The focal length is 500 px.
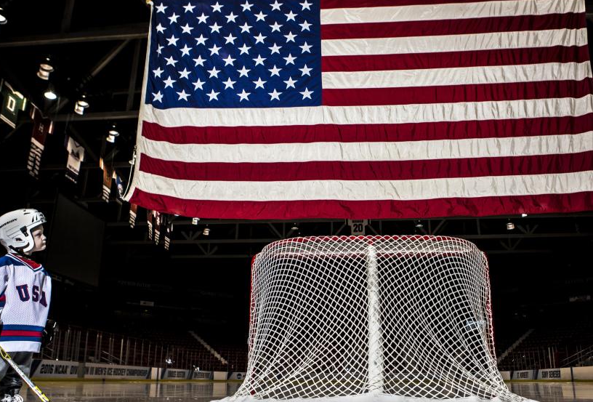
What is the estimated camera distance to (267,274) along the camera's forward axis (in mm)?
5052

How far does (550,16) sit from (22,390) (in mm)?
9974

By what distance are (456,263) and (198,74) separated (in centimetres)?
341

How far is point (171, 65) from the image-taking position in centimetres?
552

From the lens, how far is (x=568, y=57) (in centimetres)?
518

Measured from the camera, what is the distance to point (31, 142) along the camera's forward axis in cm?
1023

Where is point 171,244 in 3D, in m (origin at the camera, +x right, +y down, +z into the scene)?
(-6.47, 2.27, 25.85)

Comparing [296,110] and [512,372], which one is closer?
[296,110]

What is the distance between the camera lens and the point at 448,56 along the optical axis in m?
5.27

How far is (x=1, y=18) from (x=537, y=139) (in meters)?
8.36

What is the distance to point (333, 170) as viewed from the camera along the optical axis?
194 inches

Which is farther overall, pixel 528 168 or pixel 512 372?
pixel 512 372

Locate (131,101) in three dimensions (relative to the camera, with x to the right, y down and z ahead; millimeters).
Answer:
(-3691, -2233, 11219)

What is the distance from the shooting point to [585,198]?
468 centimetres

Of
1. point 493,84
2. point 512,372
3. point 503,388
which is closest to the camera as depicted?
point 503,388

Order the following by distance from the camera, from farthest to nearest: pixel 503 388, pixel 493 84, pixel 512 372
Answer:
1. pixel 512 372
2. pixel 493 84
3. pixel 503 388

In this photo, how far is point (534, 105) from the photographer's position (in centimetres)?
500

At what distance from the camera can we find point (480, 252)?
517cm

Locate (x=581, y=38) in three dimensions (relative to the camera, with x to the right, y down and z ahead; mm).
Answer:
(3021, -1724, 5211)

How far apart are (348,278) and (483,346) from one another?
1396 millimetres

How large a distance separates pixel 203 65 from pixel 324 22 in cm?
144

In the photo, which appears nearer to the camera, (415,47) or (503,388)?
(503,388)

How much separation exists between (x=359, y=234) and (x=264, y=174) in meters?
3.66
